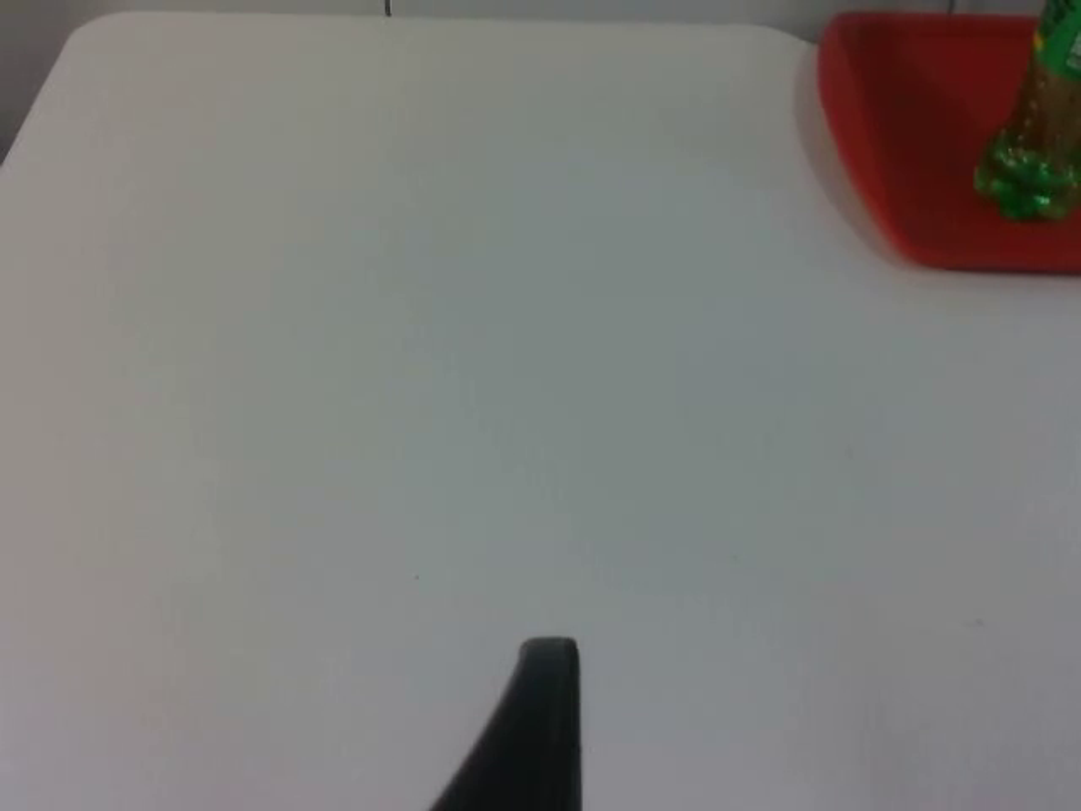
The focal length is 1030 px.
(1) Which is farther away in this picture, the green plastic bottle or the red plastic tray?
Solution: The red plastic tray, by depth.
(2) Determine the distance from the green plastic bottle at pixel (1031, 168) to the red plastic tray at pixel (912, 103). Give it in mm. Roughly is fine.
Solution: 121 mm or so.
